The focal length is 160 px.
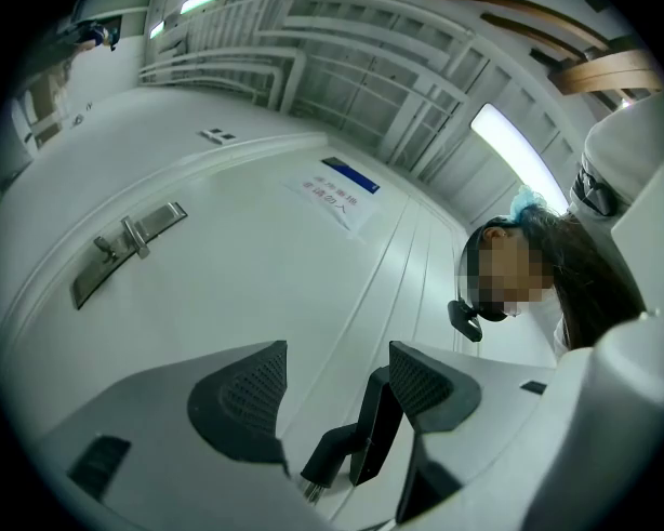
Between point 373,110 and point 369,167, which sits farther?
point 373,110

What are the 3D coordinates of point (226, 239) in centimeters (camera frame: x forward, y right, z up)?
(30.4, -21.9, 5.3)

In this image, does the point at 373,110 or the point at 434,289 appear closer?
the point at 434,289

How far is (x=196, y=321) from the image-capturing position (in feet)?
0.70

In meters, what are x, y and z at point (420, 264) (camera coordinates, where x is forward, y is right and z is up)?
(0.482, 0.283, 0.003)

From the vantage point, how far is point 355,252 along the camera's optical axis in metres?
0.41

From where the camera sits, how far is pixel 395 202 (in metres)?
0.66

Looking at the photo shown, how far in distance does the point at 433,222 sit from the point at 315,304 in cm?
73.7

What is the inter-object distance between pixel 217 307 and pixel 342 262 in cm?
26.6

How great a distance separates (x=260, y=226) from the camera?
350 mm

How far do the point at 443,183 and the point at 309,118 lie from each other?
3.997 feet

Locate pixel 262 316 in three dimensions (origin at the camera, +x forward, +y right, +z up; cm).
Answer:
(25.7, -11.7, -8.5)

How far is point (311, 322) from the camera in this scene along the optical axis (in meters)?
0.28

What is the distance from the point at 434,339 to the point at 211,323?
472 millimetres

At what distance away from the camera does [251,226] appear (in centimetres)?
34.2

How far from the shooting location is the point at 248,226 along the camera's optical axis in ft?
1.11

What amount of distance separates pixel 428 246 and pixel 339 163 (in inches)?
21.07

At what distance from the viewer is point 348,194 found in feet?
1.82

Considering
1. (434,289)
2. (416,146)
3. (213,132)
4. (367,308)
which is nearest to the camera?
(367,308)

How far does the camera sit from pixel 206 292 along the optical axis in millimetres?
241

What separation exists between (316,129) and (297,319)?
120.7 centimetres

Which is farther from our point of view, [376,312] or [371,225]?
[371,225]

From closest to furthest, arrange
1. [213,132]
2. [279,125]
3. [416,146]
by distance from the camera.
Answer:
[213,132] < [279,125] < [416,146]
